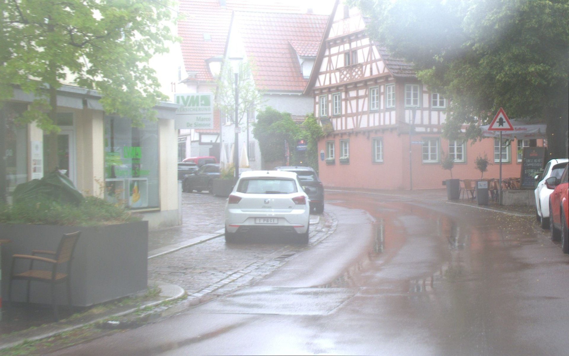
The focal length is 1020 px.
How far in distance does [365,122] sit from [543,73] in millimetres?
27541

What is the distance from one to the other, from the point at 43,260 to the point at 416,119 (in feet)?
129

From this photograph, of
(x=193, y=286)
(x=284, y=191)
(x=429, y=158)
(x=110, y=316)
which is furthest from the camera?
(x=429, y=158)

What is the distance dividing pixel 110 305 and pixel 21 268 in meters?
1.06

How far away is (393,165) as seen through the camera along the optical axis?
50088 millimetres

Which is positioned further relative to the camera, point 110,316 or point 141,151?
point 141,151

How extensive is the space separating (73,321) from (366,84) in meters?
42.9

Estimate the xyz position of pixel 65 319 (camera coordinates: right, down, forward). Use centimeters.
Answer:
(-216, 143, 1010)

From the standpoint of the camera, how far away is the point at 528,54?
2682cm

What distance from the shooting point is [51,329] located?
9.53m

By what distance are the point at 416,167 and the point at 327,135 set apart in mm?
8807

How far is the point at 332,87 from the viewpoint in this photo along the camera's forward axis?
182 ft

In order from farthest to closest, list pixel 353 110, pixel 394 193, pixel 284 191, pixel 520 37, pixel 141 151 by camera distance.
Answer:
pixel 353 110
pixel 394 193
pixel 520 37
pixel 141 151
pixel 284 191

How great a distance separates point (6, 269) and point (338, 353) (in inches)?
141

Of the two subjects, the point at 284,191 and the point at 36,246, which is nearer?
the point at 36,246

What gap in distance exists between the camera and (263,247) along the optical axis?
62.2 feet

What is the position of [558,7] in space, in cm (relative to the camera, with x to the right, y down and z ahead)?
(641, -384, 2359)

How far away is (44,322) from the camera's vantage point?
10.1m

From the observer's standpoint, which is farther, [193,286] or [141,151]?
[141,151]

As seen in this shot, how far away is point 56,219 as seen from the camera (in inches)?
426

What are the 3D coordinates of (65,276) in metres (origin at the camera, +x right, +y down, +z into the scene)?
(-2.16, 1.00, 10.07)

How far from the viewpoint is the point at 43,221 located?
10944mm

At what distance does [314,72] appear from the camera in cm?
6533
